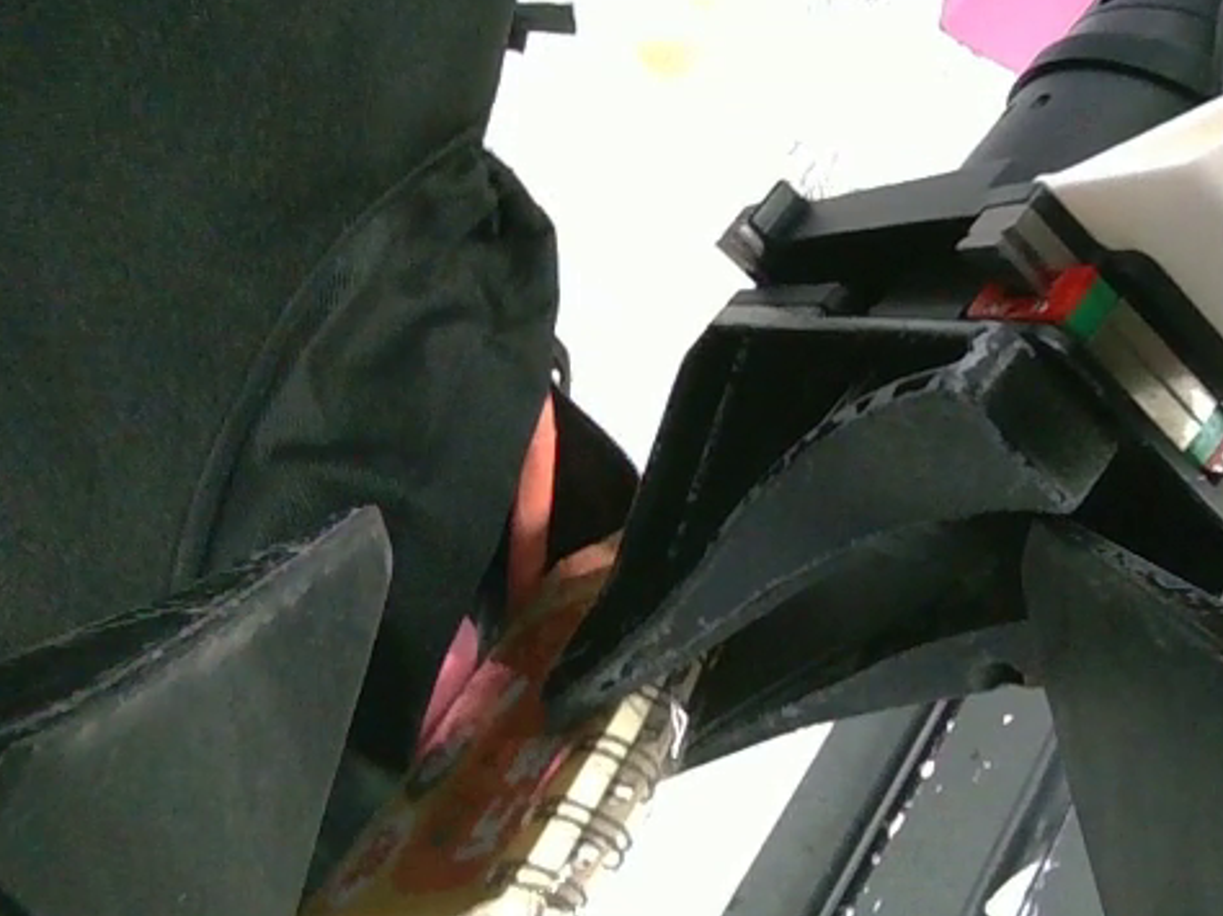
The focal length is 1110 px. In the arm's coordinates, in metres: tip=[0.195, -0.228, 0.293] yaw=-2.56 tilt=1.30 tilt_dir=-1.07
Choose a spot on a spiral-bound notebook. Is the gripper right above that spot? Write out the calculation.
Spiral-bound notebook: pixel (465, 876)
Where the gripper would land: (620, 616)
Offset right in the picture ≈ -0.022 m
Offset up in the picture ≈ -0.041 m
Picture right, in the arm's axes = (cos(yaw), sin(yaw)) = (cos(-2.56), sin(-2.56)) = (-0.836, -0.549)
Picture up, in the arm's axes = (-sin(yaw), cos(yaw)) = (0.549, -0.836)
Move = offset right × picture right + offset up × picture up = -0.022 × (-0.836, -0.549) + (-0.041) × (0.549, -0.836) = (-0.004, 0.046) m
Target = tip + move = (0.195, -0.228) + (-0.004, 0.046) = (0.191, -0.182) m
Distance to move = √((-0.004)² + 0.046²) = 0.046 m
Lined up (within 0.02 m)? 0.046 ≥ 0.02, so no
